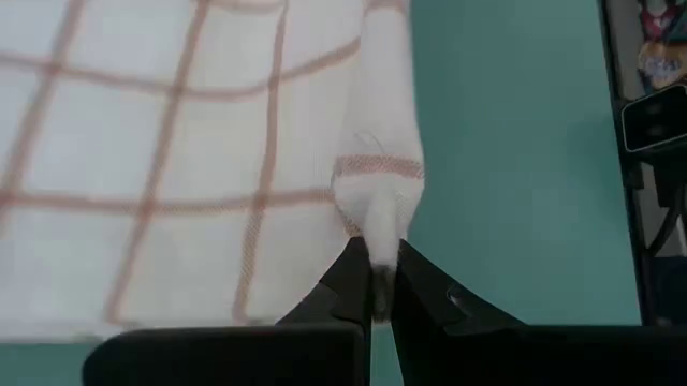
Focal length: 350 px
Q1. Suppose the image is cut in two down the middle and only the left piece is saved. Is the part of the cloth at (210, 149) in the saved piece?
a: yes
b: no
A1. a

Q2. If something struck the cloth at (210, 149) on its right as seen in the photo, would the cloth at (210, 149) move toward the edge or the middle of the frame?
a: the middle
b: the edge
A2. b

